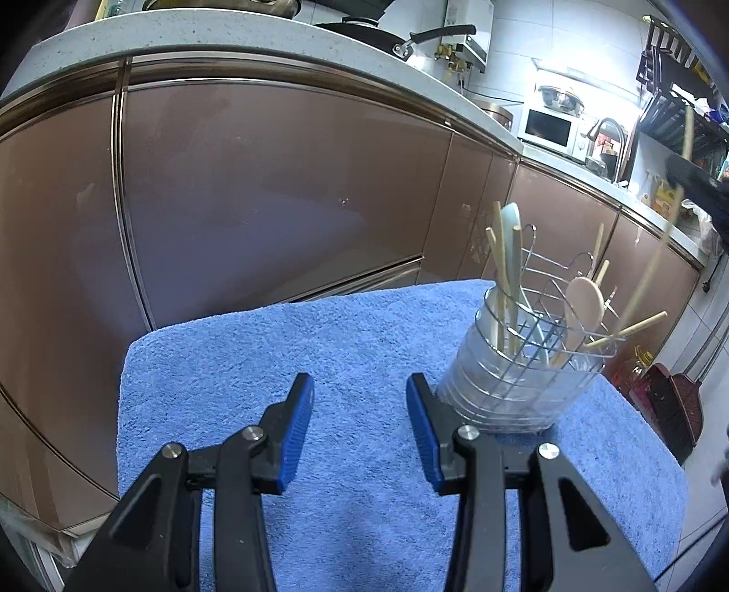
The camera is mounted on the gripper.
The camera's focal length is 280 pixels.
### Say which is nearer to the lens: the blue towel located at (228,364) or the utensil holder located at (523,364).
The utensil holder

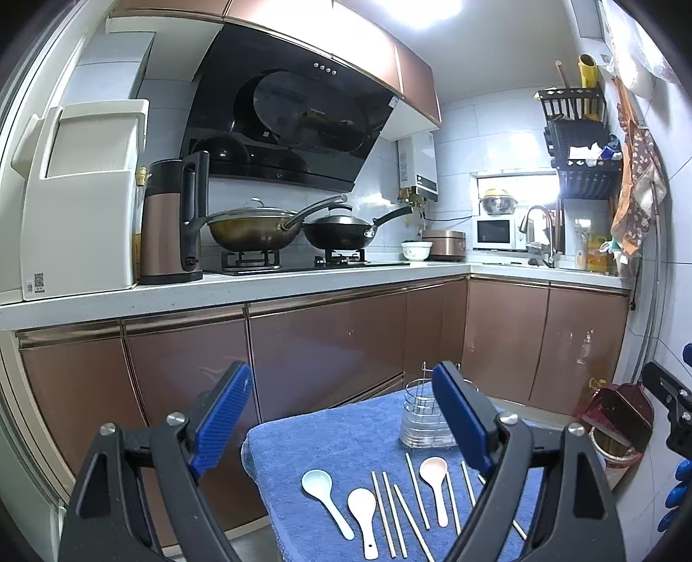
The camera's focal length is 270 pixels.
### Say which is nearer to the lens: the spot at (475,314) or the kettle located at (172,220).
The kettle located at (172,220)

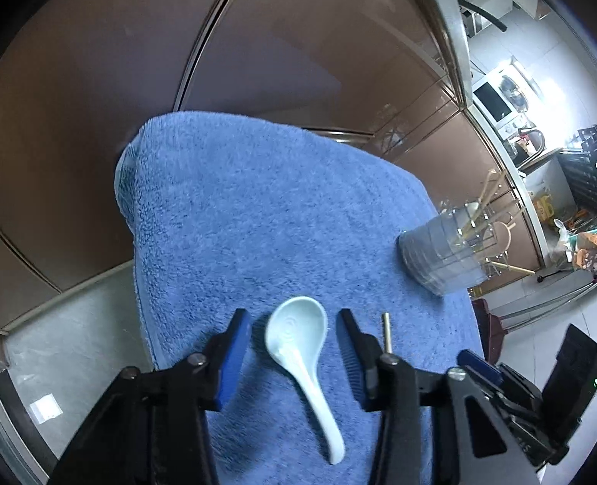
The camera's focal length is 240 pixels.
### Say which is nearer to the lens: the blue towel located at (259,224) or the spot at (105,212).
The blue towel located at (259,224)

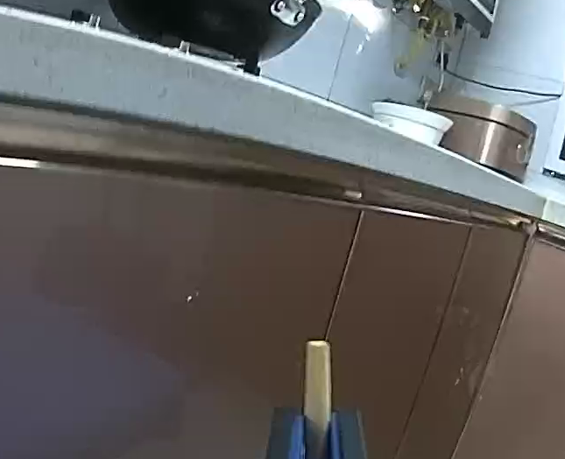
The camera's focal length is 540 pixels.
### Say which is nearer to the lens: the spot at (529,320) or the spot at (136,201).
The spot at (136,201)

